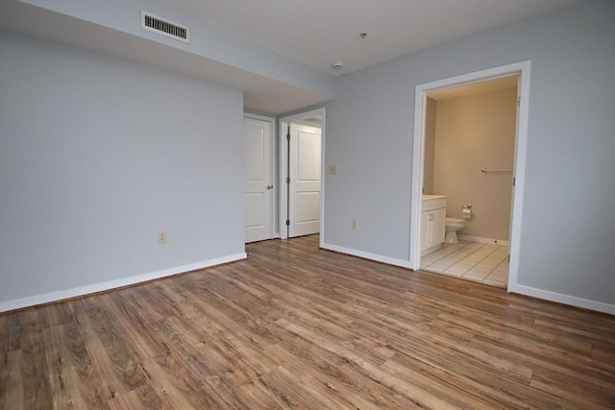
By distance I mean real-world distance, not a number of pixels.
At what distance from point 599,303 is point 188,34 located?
3.98 metres

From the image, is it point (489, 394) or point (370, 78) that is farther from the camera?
point (370, 78)

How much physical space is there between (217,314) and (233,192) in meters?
1.72

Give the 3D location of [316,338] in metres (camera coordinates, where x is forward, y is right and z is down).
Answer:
(1.87, 0.06, 0.87)

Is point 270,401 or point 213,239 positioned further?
point 213,239

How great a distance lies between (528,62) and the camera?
2.45 m

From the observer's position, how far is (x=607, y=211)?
7.16ft

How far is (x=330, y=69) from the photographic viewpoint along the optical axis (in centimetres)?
367

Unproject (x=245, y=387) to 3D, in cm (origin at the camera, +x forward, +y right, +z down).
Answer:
(143, -31, 91)

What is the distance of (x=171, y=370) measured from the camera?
1554 millimetres

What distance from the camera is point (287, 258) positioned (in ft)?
12.3

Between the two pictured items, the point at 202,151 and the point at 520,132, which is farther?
the point at 202,151

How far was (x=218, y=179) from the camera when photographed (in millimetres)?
3418

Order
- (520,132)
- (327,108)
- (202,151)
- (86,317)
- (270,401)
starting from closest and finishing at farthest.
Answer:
1. (270,401)
2. (86,317)
3. (520,132)
4. (202,151)
5. (327,108)

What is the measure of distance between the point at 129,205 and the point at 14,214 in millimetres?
769

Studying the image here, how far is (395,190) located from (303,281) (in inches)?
60.1

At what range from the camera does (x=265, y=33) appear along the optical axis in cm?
275

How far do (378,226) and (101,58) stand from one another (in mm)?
3303

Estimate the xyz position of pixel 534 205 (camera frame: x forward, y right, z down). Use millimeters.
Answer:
(2486, 1962, 0)

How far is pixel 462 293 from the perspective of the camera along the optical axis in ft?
8.64

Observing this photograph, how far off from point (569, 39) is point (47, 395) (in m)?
4.08

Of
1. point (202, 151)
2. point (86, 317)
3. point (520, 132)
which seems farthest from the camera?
point (202, 151)

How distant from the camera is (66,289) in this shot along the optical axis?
2.44 meters
